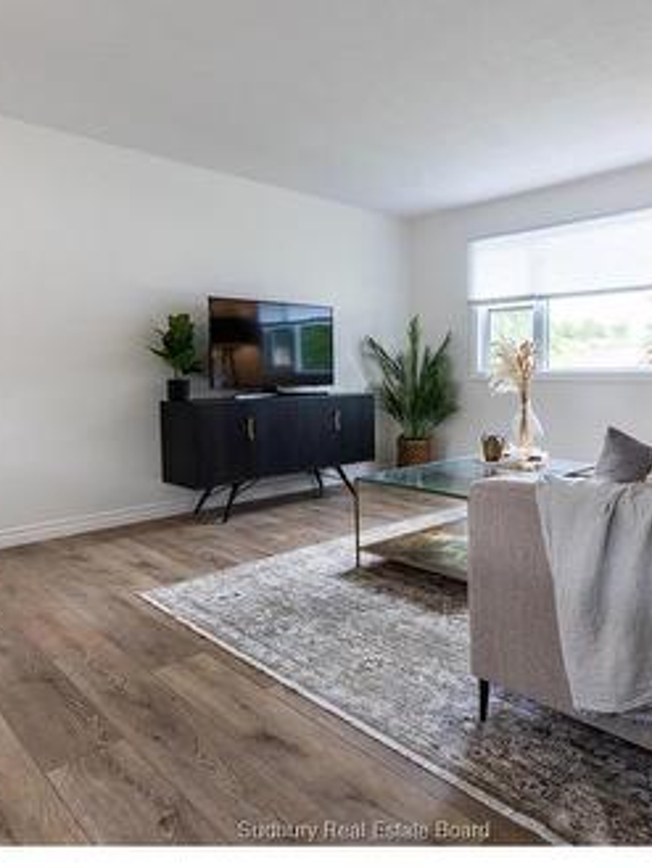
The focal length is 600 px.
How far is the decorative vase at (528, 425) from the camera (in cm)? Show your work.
Endpoints: (521, 400), (528, 460)
True span ≈ 29.3 cm
Span in pixels = √((528 − 521)² + (460 − 400)²) = 60 px
Depth = focal length × true span ÷ span in pixels = 600 × 29.3 ÷ 60 = 293.0 cm
